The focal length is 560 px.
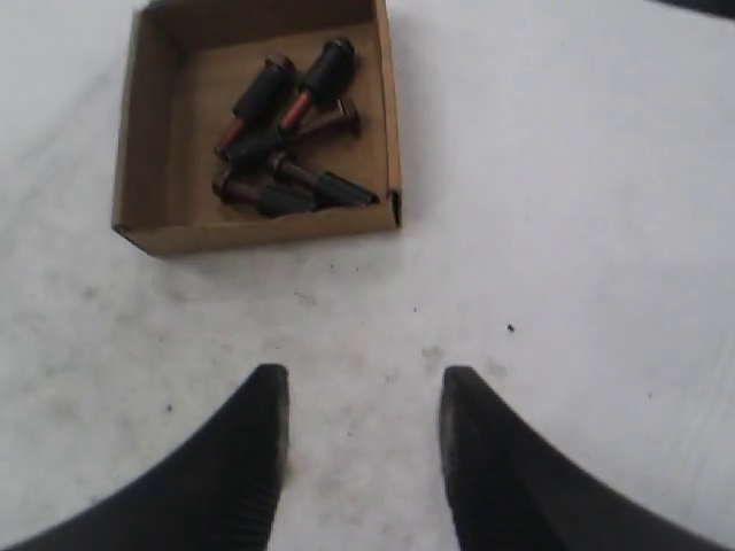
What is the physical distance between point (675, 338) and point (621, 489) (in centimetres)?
7.5

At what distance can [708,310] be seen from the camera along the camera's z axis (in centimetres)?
27.4

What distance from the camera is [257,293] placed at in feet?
1.036

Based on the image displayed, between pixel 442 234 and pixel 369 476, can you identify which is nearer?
pixel 369 476

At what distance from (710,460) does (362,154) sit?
0.756 ft

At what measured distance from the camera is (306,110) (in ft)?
1.096

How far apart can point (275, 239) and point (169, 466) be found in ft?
0.791

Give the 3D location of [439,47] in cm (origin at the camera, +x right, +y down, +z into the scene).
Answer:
(4.4, -12.6, 35.4)

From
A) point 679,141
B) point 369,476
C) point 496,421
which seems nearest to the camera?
point 496,421

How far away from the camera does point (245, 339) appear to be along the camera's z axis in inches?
12.09

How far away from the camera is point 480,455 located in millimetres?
91

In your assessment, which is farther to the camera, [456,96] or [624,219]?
[456,96]

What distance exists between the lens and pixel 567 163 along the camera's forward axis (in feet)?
1.025

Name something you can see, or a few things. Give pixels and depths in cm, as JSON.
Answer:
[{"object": "box", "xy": [139, 172], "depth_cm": 32.2}, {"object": "bolts", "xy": [281, 131], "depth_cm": 32.6}]

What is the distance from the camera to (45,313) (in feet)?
1.088

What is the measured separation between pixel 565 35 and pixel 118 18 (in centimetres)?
30.5

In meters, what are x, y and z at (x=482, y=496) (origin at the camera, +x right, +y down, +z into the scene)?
(0.018, 0.039, 0.089)

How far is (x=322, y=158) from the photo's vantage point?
33.5cm
